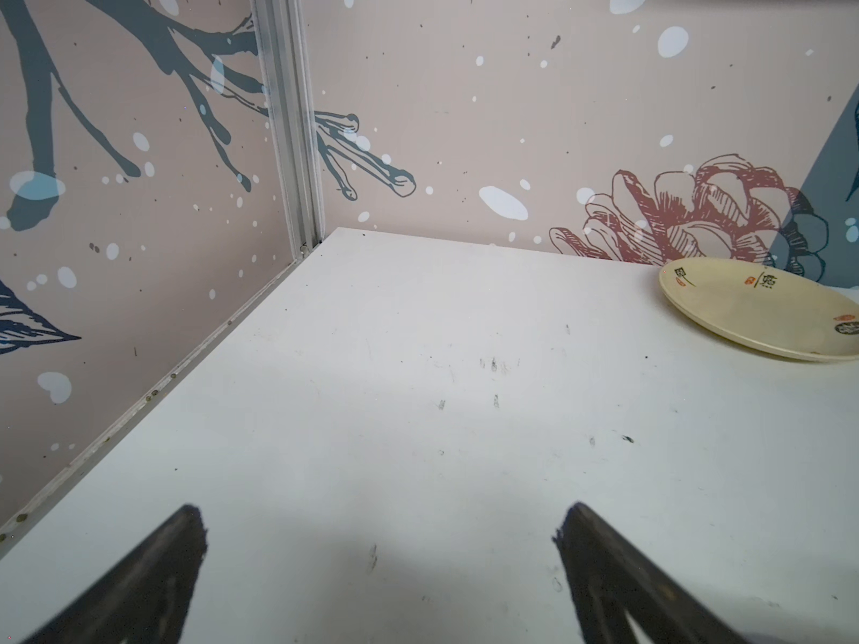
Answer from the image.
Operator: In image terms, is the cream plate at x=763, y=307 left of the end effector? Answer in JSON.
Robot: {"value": false}
